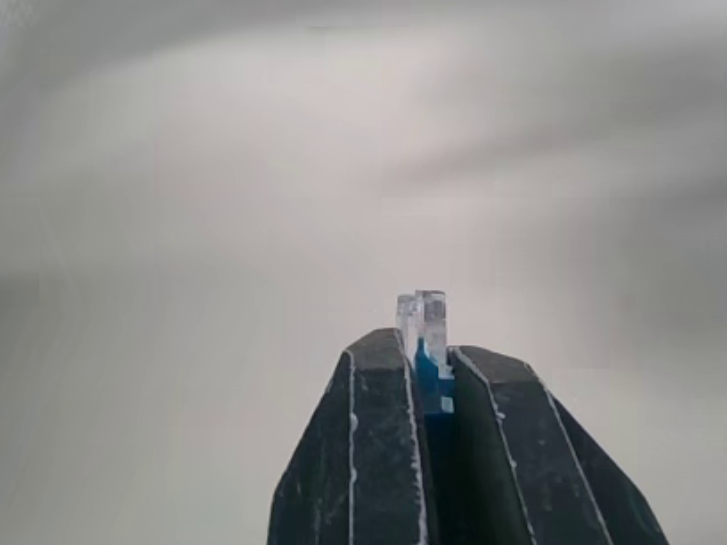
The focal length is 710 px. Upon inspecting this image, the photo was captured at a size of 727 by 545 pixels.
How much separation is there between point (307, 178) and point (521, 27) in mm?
98

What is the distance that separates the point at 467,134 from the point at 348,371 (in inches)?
6.79

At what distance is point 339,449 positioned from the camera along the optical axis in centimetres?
6.7

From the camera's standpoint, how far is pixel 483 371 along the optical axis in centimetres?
8.0

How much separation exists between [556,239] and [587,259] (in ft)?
0.036

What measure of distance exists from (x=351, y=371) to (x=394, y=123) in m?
0.180

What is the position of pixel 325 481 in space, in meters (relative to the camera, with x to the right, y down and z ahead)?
(-0.004, 0.019, 0.065)

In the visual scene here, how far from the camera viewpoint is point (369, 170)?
0.778 ft

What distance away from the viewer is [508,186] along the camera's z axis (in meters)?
0.221

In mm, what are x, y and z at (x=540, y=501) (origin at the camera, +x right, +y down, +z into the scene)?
(16, 20, 62)

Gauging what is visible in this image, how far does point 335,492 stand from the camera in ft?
0.205

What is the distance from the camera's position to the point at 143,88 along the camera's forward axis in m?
0.296

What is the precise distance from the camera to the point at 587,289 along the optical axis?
19.6 centimetres

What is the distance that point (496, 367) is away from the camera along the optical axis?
0.080 metres

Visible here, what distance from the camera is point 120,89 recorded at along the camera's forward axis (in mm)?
300

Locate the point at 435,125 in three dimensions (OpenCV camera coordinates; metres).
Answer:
(0.025, -0.050, 0.241)

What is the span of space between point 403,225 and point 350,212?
0.019 m
